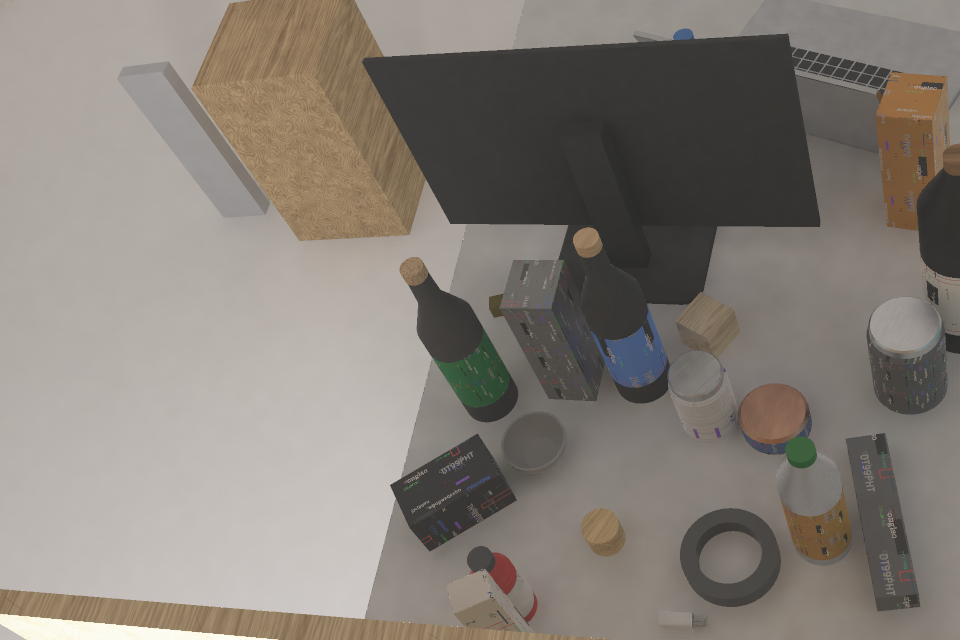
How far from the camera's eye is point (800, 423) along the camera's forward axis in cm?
143.0

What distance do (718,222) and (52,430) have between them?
7.077 feet

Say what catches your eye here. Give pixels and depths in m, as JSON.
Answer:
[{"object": "bottle", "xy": [621, 323], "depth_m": 1.420}, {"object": "jar", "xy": [702, 396], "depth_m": 1.411}]

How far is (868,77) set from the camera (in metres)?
1.73

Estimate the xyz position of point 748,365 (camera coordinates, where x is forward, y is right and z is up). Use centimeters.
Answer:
(154.0, 34.5, -5.8)

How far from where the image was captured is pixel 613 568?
1.44m

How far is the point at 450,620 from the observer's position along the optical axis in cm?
147.2

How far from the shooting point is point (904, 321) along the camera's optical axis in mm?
1347

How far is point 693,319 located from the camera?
5.062ft

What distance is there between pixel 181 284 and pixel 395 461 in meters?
0.95

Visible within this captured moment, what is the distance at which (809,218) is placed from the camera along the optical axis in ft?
5.02

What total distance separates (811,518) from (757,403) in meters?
0.23

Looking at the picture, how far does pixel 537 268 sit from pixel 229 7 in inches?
69.68

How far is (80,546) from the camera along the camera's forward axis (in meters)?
2.88

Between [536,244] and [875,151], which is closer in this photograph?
[875,151]

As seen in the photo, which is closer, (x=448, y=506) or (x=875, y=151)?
(x=448, y=506)

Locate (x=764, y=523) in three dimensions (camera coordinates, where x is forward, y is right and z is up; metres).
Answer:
(1.384, 0.328, -0.235)

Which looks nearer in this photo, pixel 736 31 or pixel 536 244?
pixel 536 244
